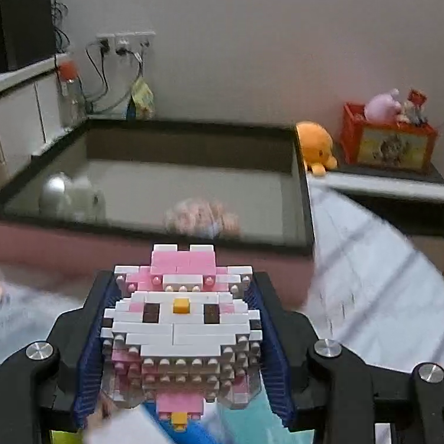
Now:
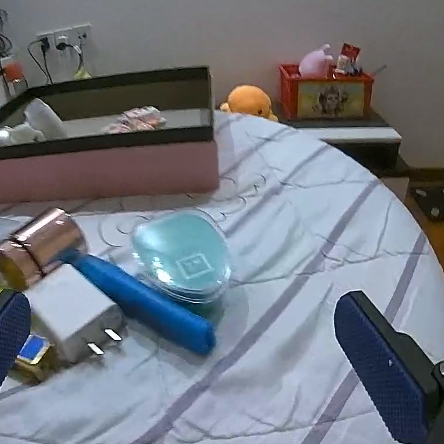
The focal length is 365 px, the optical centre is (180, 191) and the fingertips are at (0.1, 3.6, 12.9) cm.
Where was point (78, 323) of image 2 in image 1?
out of view
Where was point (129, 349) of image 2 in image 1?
out of view
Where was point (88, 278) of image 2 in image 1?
[160, 430]
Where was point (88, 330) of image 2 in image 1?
out of view
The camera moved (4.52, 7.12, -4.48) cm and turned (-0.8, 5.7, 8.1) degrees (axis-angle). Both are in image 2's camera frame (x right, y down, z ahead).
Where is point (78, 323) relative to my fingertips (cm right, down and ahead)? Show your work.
Match in image 1: out of view, so can't triangulate
Depth ≈ 17.7 cm
Right of the camera ≈ -5.3 cm
Down from the camera ≈ 6.9 cm
From the fingertips = (right, down, depth) − fingertips = (-5.3, 6.9, 17.7) − (0.1, 3.6, 12.9) = (-5.4, 3.3, 4.8) cm
If I closed now, would that point be between the fingertips? no
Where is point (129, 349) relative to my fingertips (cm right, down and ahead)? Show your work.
Match in image 1: out of view, so can't triangulate
Depth ≈ 17.9 cm
Right of the camera ≈ -2.7 cm
Down from the camera ≈ 8.4 cm
From the fingertips = (right, down, depth) − fingertips = (-2.7, 8.4, 17.9) − (0.1, 3.6, 12.9) = (-2.8, 4.8, 5.0) cm
If I closed now, would that point be between the fingertips? no
